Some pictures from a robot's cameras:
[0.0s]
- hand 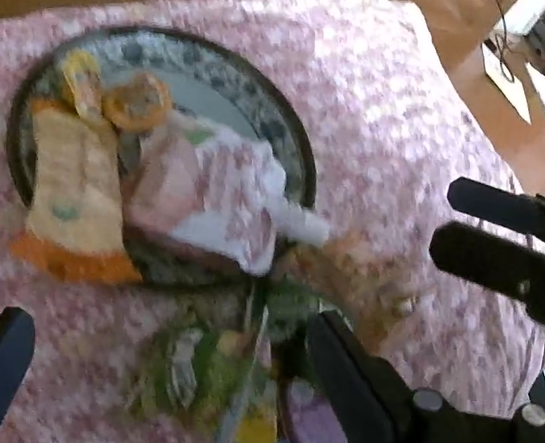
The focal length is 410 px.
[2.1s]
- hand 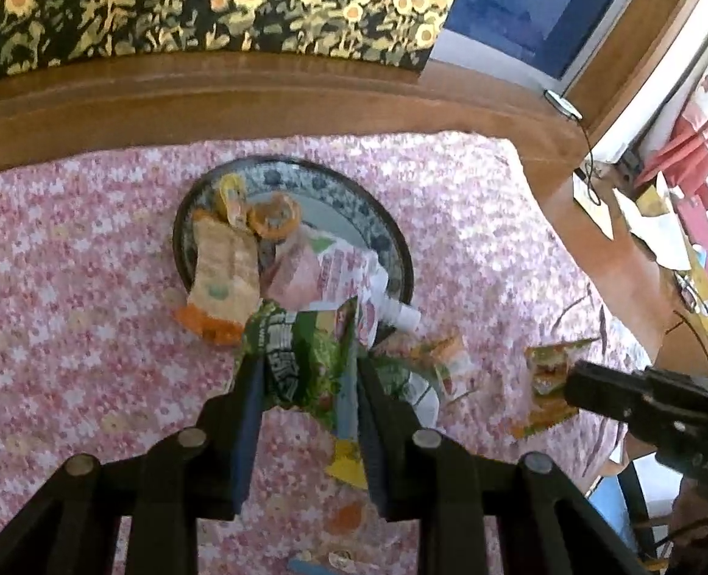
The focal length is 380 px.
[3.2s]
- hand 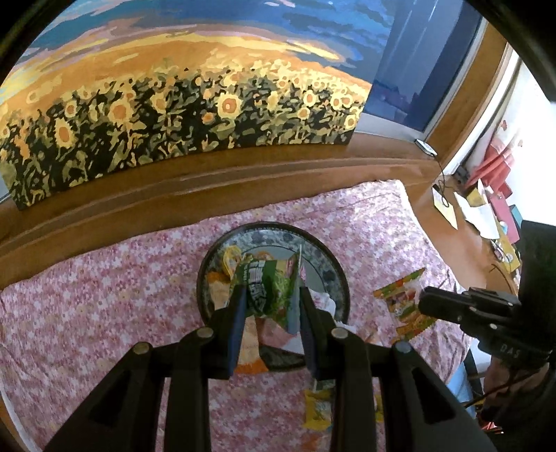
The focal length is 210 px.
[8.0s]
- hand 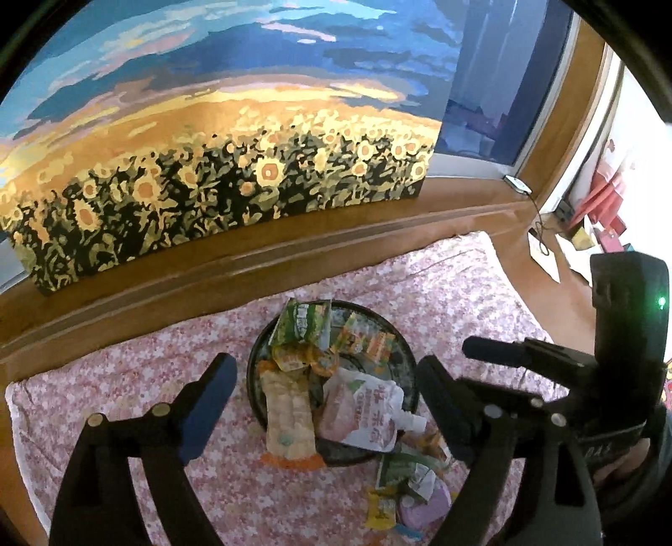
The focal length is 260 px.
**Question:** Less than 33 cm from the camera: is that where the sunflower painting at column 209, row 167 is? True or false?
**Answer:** true

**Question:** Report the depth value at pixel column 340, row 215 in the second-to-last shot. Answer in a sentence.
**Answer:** The distance between the lens and pixel column 340, row 215 in the second-to-last shot is 31.3 cm.

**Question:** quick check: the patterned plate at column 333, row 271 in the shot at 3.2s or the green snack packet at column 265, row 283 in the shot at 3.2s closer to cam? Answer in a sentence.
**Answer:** Of the patterned plate at column 333, row 271 in the shot at 3.2s and the green snack packet at column 265, row 283 in the shot at 3.2s, nearest the camera position is the green snack packet.

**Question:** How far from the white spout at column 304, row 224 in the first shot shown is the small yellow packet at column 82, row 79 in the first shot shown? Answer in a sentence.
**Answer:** As the crow flies, the small yellow packet at column 82, row 79 in the first shot shown to the white spout at column 304, row 224 in the first shot shown is 13.7 cm.

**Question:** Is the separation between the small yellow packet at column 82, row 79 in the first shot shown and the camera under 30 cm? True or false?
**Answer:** true

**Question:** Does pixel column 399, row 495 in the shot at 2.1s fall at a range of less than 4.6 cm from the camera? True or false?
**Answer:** false

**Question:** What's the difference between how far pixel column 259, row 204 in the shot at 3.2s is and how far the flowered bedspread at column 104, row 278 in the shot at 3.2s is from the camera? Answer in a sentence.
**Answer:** With the flowered bedspread at column 104, row 278 in the shot at 3.2s set to zero depth, pixel column 259, row 204 in the shot at 3.2s sits at 9.6 cm.

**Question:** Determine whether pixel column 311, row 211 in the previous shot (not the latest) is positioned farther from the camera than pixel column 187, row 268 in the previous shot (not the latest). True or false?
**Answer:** true

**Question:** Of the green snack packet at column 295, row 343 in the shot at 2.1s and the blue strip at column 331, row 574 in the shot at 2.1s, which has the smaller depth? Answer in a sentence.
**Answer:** Of the two, the green snack packet at column 295, row 343 in the shot at 2.1s and the blue strip at column 331, row 574 in the shot at 2.1s, the one nearest the camera is the green snack packet.

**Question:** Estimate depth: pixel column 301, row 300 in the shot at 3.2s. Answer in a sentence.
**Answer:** The depth at pixel column 301, row 300 in the shot at 3.2s is 10.6 cm.

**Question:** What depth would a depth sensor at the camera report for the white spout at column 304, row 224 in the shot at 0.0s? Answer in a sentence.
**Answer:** By my estimate, the white spout at column 304, row 224 in the shot at 0.0s is 21.0 cm from the camera.

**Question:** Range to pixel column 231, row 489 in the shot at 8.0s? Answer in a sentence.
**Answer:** Pixel column 231, row 489 in the shot at 8.0s sits 16.3 cm from the camera.

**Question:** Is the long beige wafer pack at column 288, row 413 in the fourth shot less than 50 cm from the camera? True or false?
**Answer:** true

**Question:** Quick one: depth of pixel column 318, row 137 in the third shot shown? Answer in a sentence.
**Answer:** The range from the camera to pixel column 318, row 137 in the third shot shown is 28.0 cm.

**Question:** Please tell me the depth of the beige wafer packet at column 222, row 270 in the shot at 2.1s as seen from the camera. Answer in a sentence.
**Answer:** The photo places the beige wafer packet at column 222, row 270 in the shot at 2.1s at a depth of 19.7 cm.

